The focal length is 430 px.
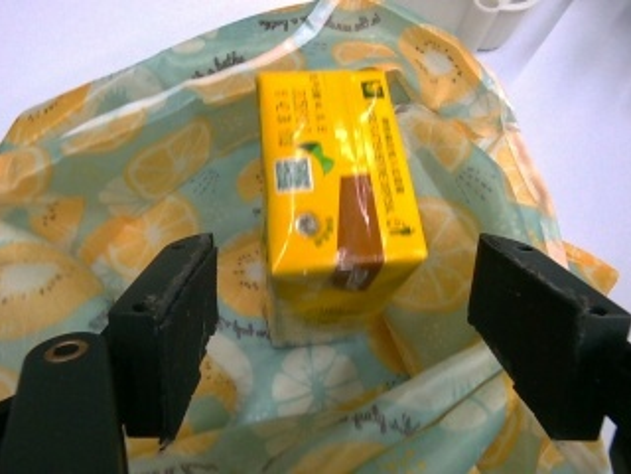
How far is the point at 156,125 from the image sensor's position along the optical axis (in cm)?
16.4

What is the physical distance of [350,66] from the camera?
17.8 centimetres

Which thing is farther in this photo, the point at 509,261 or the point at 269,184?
the point at 269,184

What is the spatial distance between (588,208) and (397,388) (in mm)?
185

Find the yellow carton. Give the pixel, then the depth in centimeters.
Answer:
(338,198), 11.0 centimeters

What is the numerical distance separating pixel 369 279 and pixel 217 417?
0.11m

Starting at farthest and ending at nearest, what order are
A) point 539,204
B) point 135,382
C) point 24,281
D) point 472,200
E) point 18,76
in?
point 18,76 > point 539,204 > point 472,200 > point 24,281 > point 135,382

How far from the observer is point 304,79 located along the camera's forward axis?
0.411 feet

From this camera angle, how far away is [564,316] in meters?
0.07

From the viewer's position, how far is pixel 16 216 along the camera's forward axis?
0.550 feet

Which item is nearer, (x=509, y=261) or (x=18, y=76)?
(x=509, y=261)

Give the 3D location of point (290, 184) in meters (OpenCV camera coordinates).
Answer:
(-0.006, -0.014, 0.110)

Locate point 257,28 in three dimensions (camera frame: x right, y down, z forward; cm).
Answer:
(-2.6, -9.4, 19.1)

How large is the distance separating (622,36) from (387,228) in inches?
12.42

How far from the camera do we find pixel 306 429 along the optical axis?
0.18 m

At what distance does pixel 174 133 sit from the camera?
171mm

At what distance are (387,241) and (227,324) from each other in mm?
116

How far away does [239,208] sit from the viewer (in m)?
0.22
